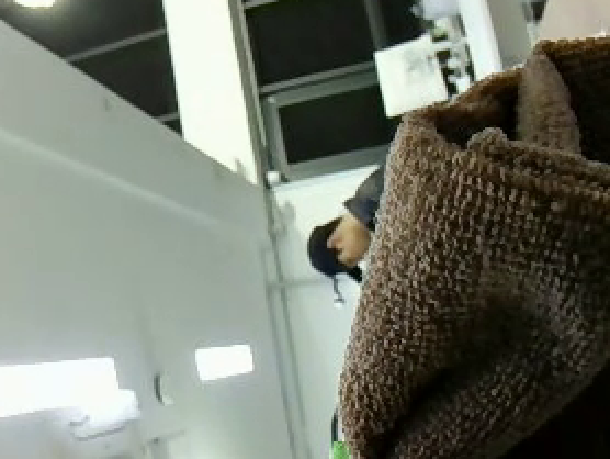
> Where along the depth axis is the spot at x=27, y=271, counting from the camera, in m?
about 2.96 m
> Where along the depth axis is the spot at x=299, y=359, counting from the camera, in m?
about 5.80 m
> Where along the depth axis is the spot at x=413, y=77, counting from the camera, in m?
about 5.10 m
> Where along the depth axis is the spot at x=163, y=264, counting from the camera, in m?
about 4.19 m
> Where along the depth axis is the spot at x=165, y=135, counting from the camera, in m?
about 4.66 m
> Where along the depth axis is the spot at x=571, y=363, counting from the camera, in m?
about 0.11 m
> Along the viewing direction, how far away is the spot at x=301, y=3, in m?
about 5.92 m
